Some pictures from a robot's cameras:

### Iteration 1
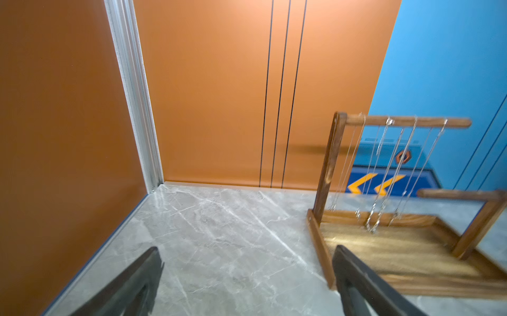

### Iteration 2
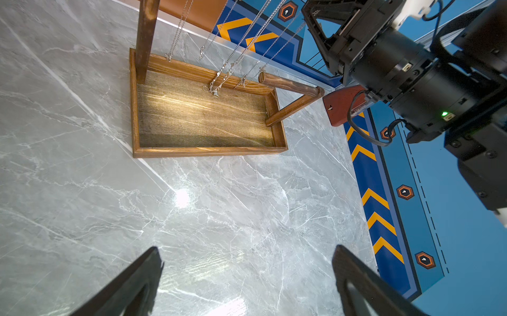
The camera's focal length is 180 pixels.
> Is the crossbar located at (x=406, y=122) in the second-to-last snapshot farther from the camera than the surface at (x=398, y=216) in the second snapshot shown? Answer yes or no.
no
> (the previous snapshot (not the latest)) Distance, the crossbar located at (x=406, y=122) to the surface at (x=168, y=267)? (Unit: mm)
~484 millimeters
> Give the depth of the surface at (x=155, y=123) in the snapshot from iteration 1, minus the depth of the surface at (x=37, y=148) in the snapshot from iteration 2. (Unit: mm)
308 millimeters
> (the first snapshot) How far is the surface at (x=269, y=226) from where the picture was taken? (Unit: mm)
~411 millimeters
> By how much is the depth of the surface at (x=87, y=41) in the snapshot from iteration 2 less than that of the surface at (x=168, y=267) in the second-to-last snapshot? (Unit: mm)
54 millimeters
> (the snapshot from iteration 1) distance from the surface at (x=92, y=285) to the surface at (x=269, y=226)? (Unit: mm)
~327 millimeters
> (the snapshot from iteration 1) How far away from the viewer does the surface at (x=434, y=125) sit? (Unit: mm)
~311 millimeters
